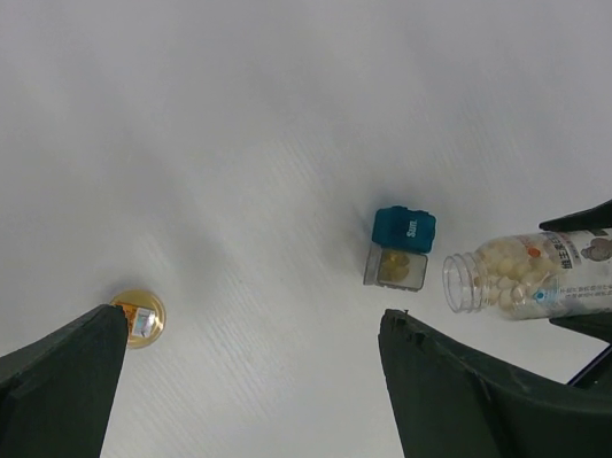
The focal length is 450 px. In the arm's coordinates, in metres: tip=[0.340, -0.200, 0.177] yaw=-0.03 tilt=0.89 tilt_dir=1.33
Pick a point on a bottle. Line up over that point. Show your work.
Bottle: pixel (542, 276)
Spot straight below the gripper: (194, 284)
Offset right in the image ≈ 0.173 m
Offset up in the image ≈ 0.010 m
Image right, in the arm's axes = (cos(yaw), sin(yaw)) = (cos(-0.03), sin(-0.03)) = (1.000, -0.030)
Image up, in the arm's axes = (-sin(yaw), cos(yaw)) = (0.030, 1.000)
Move = offset right × image right + offset up × image up = 0.173 × (1.000, -0.030) + 0.010 × (0.030, 1.000) = (0.173, 0.005) m
New position = tip + move = (0.340, -0.200) + (0.173, 0.005) = (0.513, -0.195) m
Distance to move = √(0.173² + 0.005²) = 0.173 m
Lined up before moving (within 0.02 m)? 0.173 ≥ 0.02, so no
